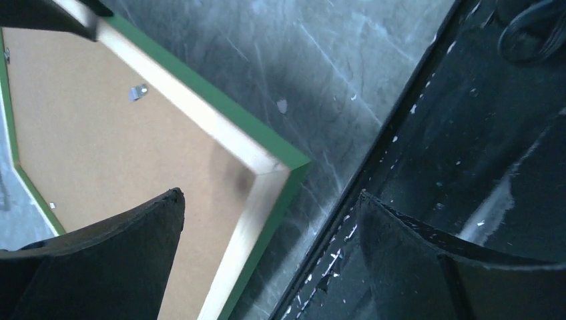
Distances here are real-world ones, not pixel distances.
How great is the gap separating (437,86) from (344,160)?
0.236ft

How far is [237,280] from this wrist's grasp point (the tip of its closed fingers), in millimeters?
70

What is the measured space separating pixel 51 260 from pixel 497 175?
19.1cm

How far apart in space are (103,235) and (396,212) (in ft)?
0.339

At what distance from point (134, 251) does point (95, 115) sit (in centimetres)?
19.8

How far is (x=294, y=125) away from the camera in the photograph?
215 millimetres

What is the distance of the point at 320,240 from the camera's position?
21.5 cm

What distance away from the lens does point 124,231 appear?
0.299 ft

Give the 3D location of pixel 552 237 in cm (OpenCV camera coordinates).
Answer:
(13.6, 3.8, 14.4)

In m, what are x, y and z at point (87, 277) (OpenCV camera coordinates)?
(-0.051, 0.030, 0.075)

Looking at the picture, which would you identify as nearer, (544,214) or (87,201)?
(544,214)

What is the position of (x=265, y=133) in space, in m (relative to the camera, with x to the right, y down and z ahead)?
(-0.009, -0.015, 0.157)

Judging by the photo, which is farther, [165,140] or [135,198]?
[135,198]

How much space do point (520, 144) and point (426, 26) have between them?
0.082 metres

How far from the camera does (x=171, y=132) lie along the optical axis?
0.606 feet

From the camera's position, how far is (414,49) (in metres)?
0.170

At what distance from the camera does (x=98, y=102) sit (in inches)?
9.41

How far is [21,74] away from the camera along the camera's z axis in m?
0.343

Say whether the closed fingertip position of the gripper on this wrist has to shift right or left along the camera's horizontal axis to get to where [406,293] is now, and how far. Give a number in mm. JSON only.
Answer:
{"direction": "right", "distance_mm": 45}

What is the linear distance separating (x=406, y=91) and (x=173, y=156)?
154 mm

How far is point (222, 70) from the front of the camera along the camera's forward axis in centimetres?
24.5

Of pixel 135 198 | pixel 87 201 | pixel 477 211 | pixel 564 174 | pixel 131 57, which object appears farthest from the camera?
pixel 87 201

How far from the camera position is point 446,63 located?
6.38 inches

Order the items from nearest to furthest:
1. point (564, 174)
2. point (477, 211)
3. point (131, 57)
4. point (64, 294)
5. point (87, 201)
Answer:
point (64, 294) < point (564, 174) < point (477, 211) < point (131, 57) < point (87, 201)

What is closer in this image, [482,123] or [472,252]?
[472,252]

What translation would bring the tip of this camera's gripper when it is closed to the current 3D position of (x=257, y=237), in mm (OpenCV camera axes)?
(-8, 26, 15)

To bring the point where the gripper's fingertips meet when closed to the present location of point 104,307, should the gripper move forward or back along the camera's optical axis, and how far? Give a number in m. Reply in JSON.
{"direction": "back", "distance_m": 0.067}
